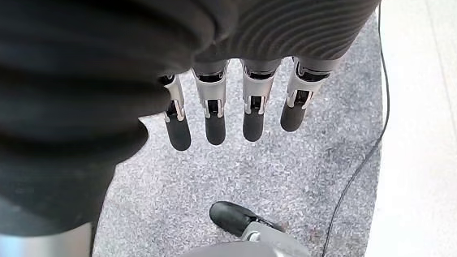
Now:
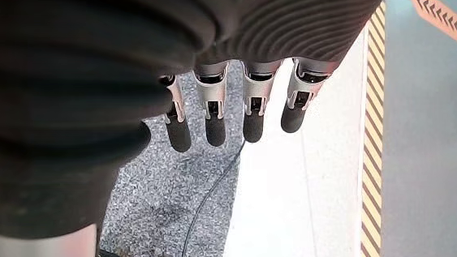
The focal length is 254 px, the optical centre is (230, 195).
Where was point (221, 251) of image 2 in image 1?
[367, 230]
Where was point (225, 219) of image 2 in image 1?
[369, 201]
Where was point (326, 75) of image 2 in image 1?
on the gripper
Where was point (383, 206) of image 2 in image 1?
out of view
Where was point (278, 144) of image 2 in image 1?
[423, 125]
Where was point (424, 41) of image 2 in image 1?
out of view
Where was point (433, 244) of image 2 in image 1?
out of view
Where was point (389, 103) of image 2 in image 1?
out of view
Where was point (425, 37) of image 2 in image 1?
out of view
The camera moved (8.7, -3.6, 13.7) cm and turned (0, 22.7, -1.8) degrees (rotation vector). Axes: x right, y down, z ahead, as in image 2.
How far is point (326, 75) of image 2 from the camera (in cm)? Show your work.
Same point in image 1: it moves with the camera, so can't triangulate
Depth ≈ 13.3 cm
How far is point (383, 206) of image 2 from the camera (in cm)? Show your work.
Same point in image 1: out of view, so can't triangulate
Depth ≈ 84.9 cm
